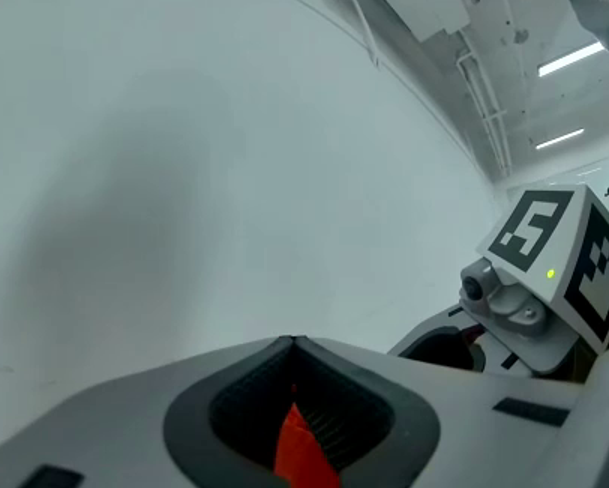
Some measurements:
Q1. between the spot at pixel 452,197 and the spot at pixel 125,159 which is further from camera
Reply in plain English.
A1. Seen from the camera, of the spot at pixel 452,197 and the spot at pixel 125,159 the further one is the spot at pixel 452,197.

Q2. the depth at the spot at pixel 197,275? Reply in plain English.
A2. The spot at pixel 197,275 appears at a camera distance of 30.1 centimeters.

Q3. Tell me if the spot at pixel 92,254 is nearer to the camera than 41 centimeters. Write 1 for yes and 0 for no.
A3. 1

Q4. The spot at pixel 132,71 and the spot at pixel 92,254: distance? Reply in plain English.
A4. The direct distance between the spot at pixel 132,71 and the spot at pixel 92,254 works out to 31.0 centimeters.

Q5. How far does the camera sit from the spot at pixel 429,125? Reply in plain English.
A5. From the look of it, the spot at pixel 429,125 is 134.1 centimeters from the camera.

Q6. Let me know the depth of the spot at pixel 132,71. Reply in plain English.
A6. In camera coordinates, the spot at pixel 132,71 has a depth of 25.9 centimeters.

